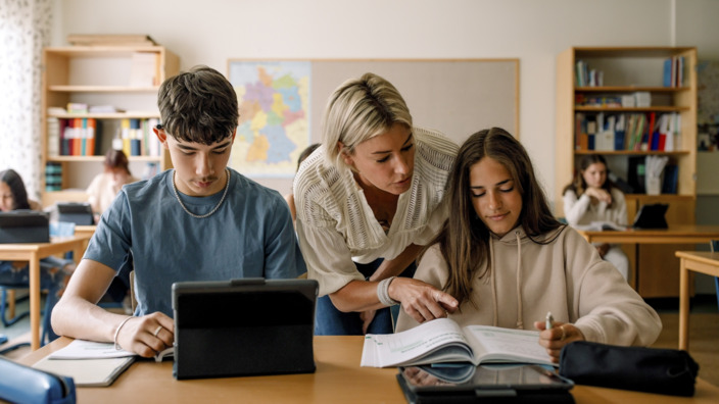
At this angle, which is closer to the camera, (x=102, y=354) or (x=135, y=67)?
(x=102, y=354)

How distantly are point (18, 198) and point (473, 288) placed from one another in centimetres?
331

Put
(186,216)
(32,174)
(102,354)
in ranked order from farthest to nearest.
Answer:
(32,174), (186,216), (102,354)

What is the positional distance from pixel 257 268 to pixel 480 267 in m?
0.58

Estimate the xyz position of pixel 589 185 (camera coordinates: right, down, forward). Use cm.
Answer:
(176, -13, 444)

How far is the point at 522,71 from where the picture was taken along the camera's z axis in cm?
507

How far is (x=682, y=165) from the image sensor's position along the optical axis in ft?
16.3

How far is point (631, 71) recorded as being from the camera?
511 cm

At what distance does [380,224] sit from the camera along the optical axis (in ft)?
5.75

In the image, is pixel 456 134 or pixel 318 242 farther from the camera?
pixel 456 134

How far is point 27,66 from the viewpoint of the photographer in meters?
4.80

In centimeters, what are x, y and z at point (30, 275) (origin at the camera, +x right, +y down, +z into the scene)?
(-182, 41, 321)

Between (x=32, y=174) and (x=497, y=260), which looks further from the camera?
(x=32, y=174)

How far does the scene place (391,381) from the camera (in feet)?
3.30

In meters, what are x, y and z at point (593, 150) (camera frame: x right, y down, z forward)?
(1.97, -0.43, 4.89)

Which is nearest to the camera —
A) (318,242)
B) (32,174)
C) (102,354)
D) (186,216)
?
(102,354)

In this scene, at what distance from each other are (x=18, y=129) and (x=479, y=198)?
4515 millimetres

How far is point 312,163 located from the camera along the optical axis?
1.70 metres

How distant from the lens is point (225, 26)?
201 inches

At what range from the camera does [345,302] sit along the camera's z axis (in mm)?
1674

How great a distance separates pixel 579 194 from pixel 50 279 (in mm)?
3704

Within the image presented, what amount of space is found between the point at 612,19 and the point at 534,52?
75cm

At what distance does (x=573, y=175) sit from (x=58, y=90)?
14.5ft
